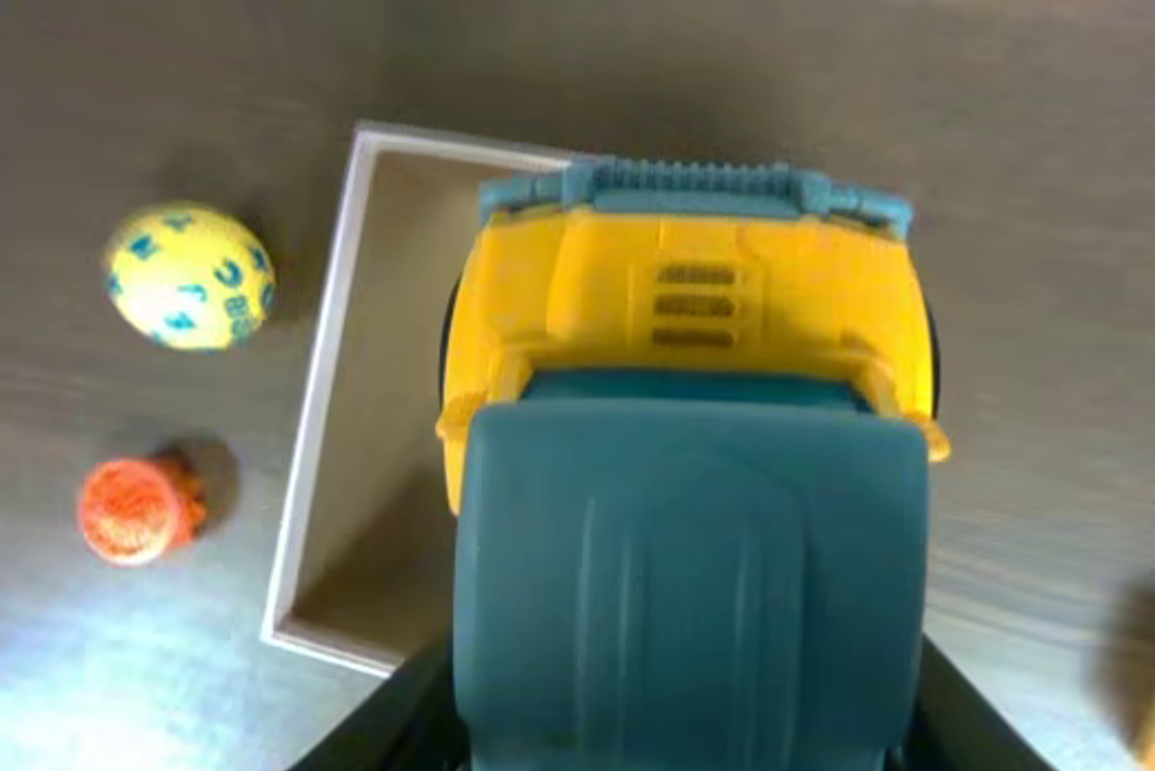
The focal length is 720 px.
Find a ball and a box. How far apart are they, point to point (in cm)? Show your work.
Ball: pixel (192, 285), depth: about 32.0 cm
Box: pixel (358, 585), depth: about 30.7 cm
Gap across the image: about 15.3 cm
Depth gap = 32.0 - 30.7 = 1.3 cm
Total distance = sqrt(gap across the image^2 + depth gap^2) = sqrt(15.3^2 + 1.3^2) = 15.4 cm
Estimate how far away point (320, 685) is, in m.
0.371
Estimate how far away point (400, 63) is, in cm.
37.0
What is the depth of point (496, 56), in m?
0.363
